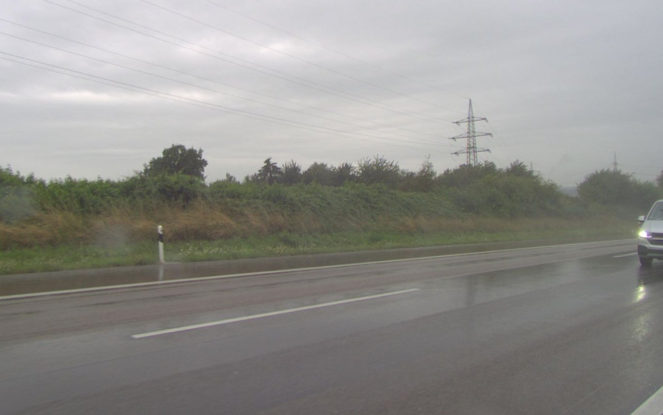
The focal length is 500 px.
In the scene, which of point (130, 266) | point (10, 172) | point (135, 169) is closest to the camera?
point (130, 266)

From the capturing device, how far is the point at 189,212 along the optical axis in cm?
1936

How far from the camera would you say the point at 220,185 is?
78.3ft

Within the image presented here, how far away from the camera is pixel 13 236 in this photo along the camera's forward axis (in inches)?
549

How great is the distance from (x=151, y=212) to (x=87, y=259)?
15.7 ft

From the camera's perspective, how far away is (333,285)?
9933mm

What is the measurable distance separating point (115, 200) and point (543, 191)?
43248 millimetres

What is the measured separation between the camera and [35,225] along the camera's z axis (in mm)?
14448

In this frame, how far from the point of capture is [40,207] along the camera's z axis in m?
16.0

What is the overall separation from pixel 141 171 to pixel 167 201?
2048 millimetres

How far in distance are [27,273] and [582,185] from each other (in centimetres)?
6844

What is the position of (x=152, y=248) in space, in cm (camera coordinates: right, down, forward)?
(-613, 134, 1649)

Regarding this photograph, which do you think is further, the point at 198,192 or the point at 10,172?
the point at 198,192

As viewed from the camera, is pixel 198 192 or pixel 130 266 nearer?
pixel 130 266

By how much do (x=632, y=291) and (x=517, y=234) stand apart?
27160 mm

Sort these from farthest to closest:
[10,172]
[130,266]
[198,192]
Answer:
1. [198,192]
2. [10,172]
3. [130,266]

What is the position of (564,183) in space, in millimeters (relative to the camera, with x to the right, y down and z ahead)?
(22236, -2243, 51856)

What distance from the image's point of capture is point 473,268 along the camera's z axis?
13446 millimetres

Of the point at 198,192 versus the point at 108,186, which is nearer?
the point at 108,186

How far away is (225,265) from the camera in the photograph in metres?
19.4

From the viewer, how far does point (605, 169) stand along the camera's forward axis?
222 ft

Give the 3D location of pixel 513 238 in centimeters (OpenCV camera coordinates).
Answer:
(1047, 172, 3094)

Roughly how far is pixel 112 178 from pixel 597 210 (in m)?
50.4
